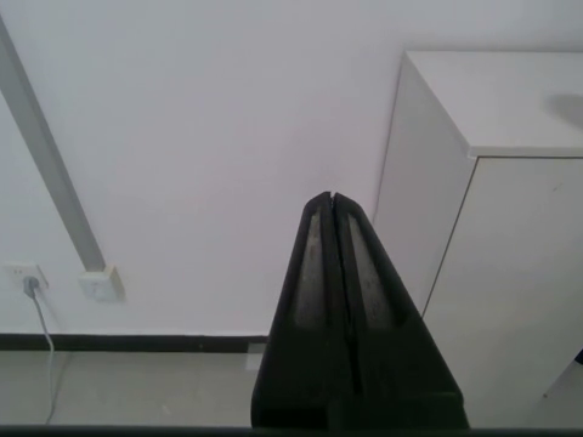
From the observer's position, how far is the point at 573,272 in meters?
0.442

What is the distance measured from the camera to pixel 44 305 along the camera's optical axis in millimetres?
937

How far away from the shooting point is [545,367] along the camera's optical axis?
583 millimetres

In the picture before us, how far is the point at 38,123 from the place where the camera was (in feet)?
2.063

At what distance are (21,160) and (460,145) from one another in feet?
2.286

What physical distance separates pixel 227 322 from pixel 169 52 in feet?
2.058

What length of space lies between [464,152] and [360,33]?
0.289m

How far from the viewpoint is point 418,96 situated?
1.595 feet

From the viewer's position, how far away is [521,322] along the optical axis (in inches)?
19.70

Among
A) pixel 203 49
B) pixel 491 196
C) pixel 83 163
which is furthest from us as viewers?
pixel 83 163

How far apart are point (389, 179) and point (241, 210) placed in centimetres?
27.8

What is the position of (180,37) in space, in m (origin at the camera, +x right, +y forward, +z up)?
(-0.155, 0.559, 0.252)

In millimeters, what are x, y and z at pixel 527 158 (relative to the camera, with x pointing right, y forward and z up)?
(206, 344, 53)

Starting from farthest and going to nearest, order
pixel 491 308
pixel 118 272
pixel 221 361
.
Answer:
pixel 221 361 → pixel 118 272 → pixel 491 308

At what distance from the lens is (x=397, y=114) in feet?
1.922

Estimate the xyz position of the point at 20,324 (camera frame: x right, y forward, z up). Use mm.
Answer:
(-668, 987, -262)

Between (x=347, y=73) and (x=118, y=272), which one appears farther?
(x=118, y=272)

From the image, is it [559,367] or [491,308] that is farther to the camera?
[559,367]

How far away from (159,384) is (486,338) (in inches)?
30.78

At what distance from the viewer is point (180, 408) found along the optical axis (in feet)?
3.082

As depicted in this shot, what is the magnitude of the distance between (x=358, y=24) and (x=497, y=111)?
0.248 meters

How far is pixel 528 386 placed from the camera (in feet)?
2.045

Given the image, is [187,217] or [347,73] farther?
[187,217]
